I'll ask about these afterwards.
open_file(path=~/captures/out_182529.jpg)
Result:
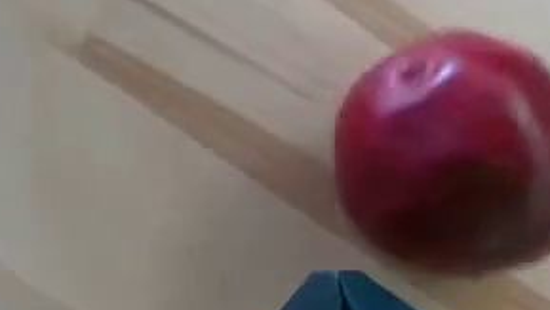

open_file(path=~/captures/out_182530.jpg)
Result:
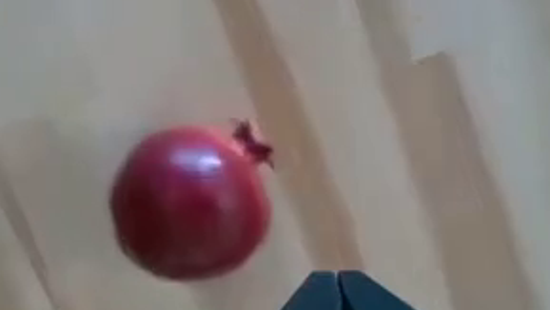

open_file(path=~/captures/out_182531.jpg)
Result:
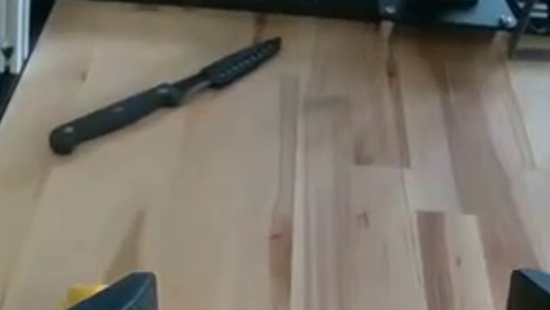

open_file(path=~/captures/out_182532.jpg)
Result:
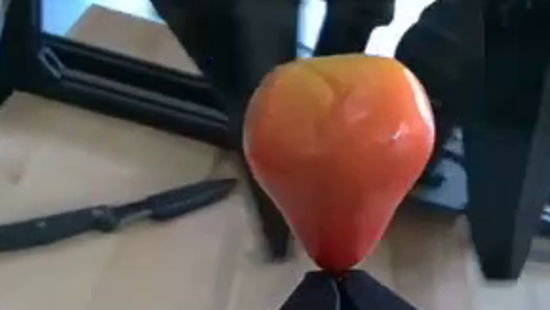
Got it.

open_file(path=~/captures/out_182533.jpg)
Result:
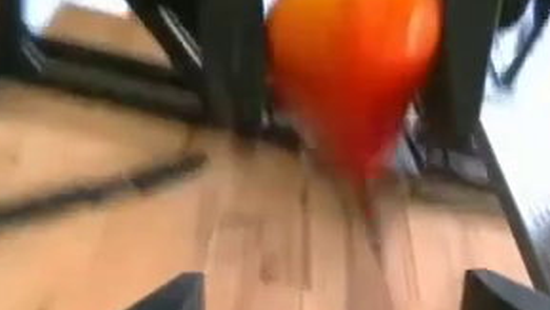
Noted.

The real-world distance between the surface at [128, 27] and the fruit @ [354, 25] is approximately 67.2 cm.
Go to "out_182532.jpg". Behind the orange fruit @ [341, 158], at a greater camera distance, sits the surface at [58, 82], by 45.7 cm.
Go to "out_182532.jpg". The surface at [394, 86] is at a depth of 9.7 cm.
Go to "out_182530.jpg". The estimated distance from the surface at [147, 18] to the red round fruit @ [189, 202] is 6.3 cm.
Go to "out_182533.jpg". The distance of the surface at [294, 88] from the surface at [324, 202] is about 50.1 cm.
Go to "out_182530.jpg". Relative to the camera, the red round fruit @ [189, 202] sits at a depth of 18.7 cm.
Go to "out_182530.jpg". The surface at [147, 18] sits 20.3 cm from the camera.
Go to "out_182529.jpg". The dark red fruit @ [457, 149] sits 12.2 cm from the camera.
